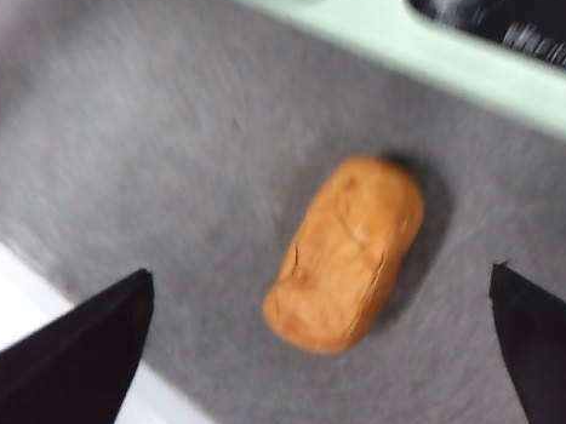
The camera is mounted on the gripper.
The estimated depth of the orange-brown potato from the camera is 9.0 in.
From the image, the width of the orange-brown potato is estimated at 1.9 in.
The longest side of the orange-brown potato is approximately 3.5 in.
